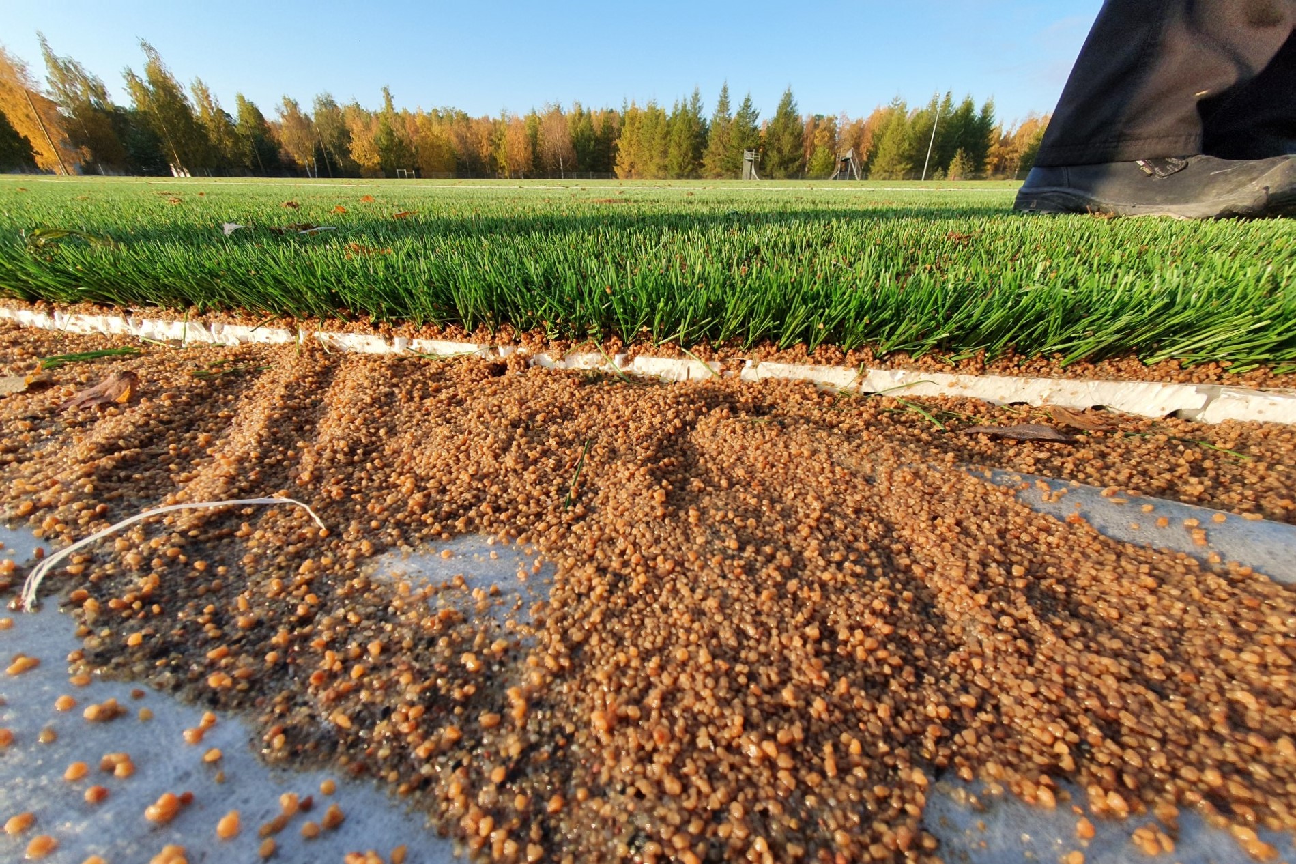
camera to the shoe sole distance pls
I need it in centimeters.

44.2cm

